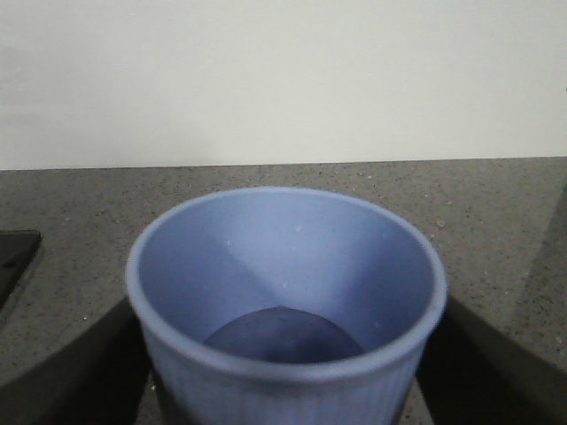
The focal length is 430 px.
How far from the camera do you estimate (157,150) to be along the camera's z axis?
14.97 inches

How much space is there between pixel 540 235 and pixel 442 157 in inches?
5.19

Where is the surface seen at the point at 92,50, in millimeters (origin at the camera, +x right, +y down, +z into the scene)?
(-147, -116, 331)

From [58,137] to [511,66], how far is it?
1.303ft

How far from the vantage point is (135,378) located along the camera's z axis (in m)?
0.10

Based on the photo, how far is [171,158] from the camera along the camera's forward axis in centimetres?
38.6

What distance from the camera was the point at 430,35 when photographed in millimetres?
365

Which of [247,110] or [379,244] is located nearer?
[379,244]

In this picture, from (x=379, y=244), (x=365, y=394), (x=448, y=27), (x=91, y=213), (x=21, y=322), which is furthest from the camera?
(x=448, y=27)

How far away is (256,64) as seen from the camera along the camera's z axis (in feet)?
1.16

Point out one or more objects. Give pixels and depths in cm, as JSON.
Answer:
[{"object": "light blue ribbed cup", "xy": [283, 266], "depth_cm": 12.9}]

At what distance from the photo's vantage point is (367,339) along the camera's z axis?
120 mm

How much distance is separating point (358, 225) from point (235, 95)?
0.889ft

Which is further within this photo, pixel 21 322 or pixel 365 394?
pixel 21 322

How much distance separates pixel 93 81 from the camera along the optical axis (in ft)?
1.12

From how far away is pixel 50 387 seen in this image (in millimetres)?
71

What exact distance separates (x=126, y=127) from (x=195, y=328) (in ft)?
0.95

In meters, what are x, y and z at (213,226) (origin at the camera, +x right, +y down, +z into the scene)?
(-0.020, 0.006, 0.117)
